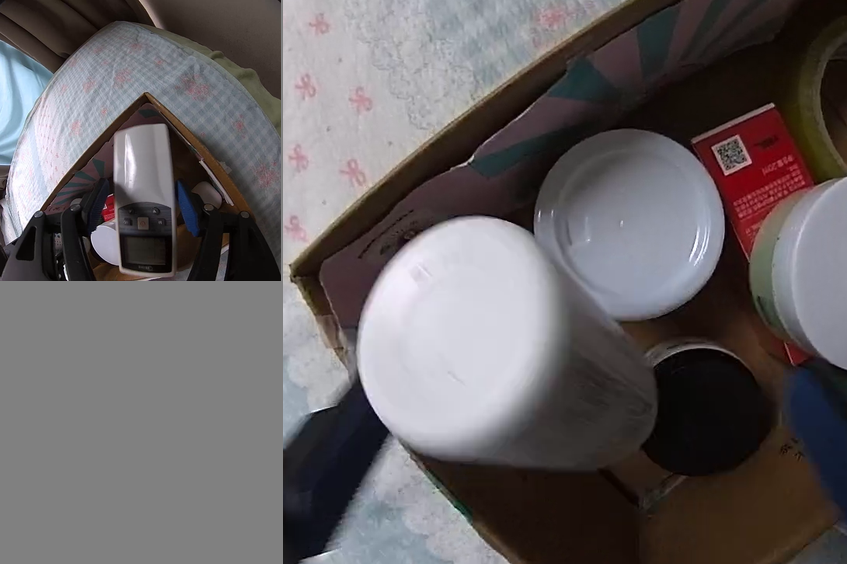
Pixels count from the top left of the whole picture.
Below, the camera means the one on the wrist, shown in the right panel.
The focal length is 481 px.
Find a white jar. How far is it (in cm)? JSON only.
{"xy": [624, 220], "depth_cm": 16.9}
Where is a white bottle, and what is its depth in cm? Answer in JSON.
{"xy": [489, 346], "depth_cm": 8.1}
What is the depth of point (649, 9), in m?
0.134
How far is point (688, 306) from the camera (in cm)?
22.0
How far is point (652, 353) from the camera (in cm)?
20.0
